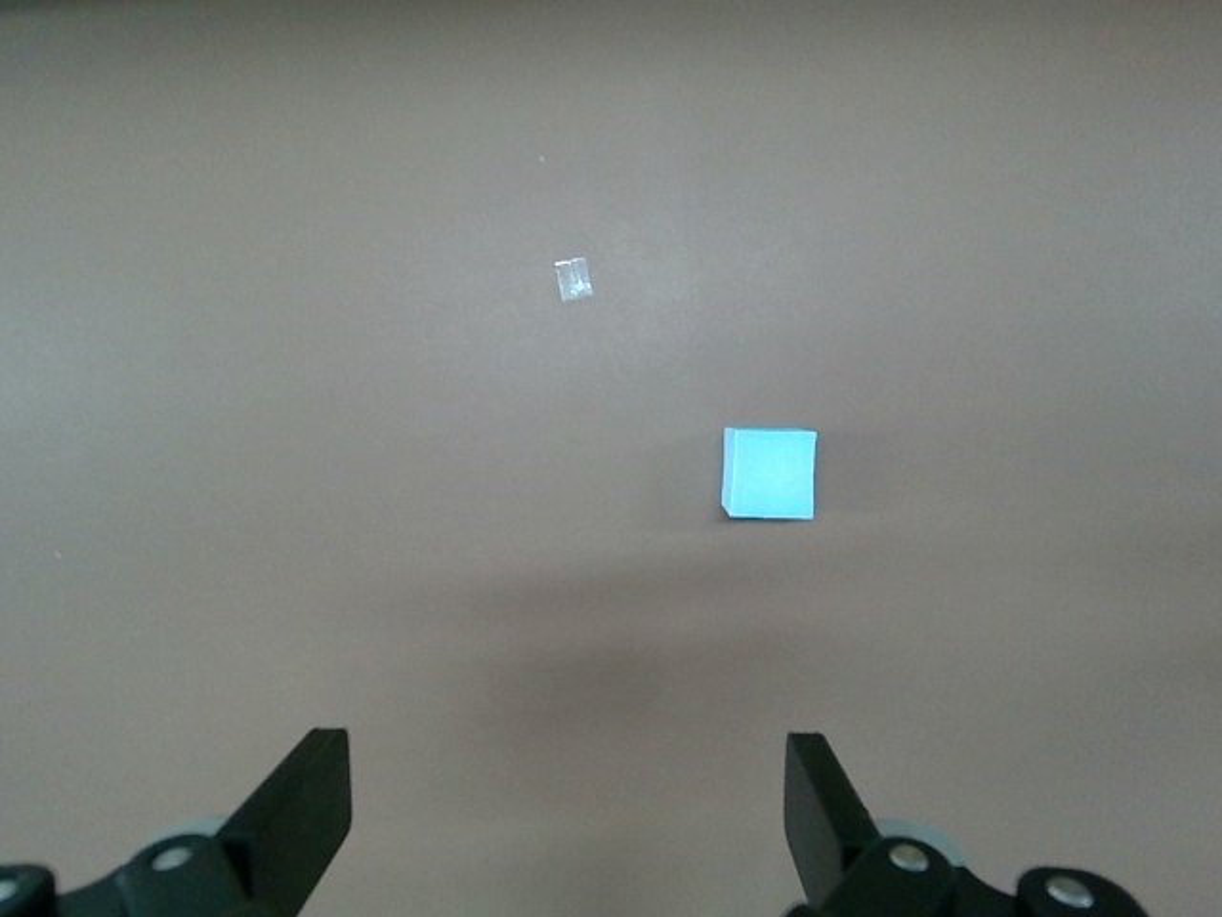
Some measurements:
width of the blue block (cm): 6.7
